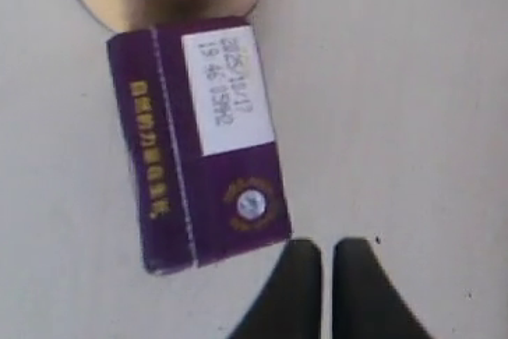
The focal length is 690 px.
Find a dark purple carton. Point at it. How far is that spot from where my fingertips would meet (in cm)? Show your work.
Where the fingertips would meet: pixel (335, 285), depth ≈ 12.0 cm
Dark purple carton: pixel (190, 87), depth ≈ 14.0 cm
Forward = object depth − fingertip depth = 14.0 − 12.0 = 2.0 cm
Right of the fingertips ≈ -3.0 cm
Down from the fingertips ≈ -3.5 cm
Distance = √(forward² + right² + down²) = √(2.0² + (-3.0)² + (-3.5)²) = 5.0 cm
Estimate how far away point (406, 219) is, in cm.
24.3
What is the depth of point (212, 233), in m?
0.139
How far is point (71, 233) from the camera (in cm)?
21.3
